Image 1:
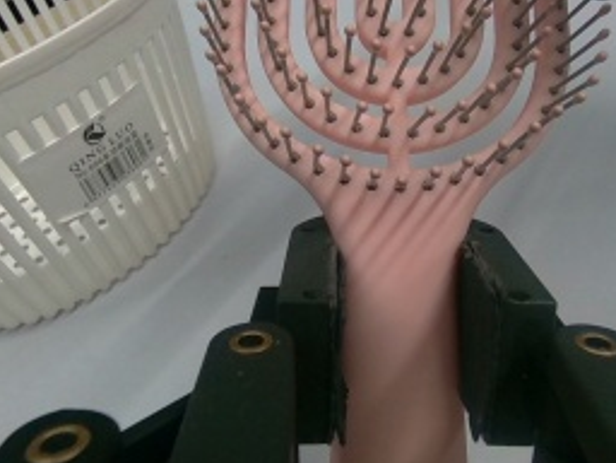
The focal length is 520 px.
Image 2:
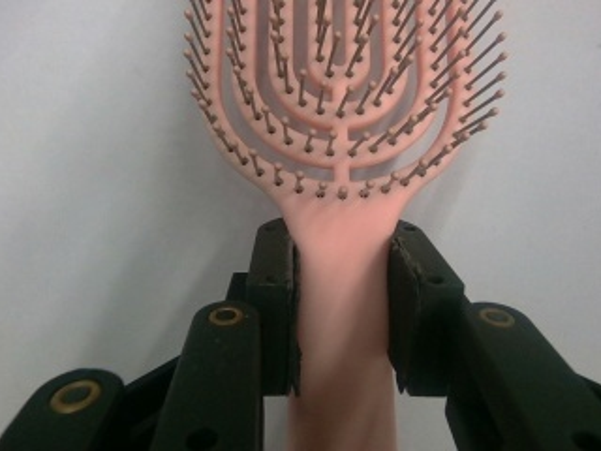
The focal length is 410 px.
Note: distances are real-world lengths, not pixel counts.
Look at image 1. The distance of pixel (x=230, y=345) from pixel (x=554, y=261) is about 17.4 centimetres.
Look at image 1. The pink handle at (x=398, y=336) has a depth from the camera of 8.7 centimetres.
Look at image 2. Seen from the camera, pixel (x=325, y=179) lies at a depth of 8.0 centimetres.
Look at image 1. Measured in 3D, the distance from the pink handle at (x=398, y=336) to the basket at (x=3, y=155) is 13.6 centimetres.
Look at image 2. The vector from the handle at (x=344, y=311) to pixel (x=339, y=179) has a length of 2.6 centimetres.
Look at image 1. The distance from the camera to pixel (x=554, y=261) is 20.5 centimetres.
